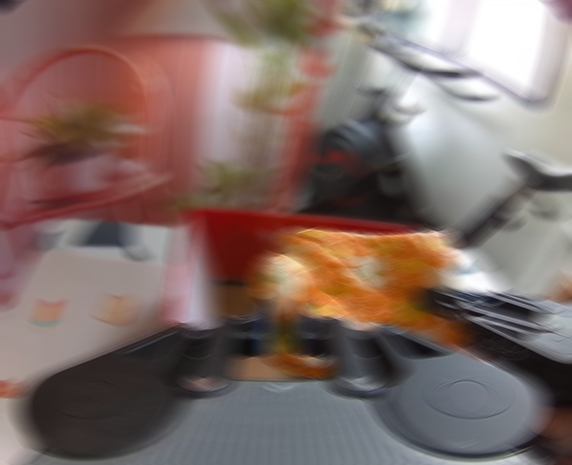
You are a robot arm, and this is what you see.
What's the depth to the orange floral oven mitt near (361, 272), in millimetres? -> Maybe 206 mm.
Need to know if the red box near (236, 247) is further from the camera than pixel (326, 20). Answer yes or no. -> no
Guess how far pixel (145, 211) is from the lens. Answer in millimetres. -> Maybe 657 mm.
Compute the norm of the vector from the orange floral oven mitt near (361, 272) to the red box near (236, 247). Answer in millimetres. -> Best guess: 171 mm.
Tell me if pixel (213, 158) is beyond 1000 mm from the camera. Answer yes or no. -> no
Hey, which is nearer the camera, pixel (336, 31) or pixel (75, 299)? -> Pixel (75, 299) is nearer the lens.
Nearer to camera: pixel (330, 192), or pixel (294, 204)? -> Looks like pixel (330, 192).
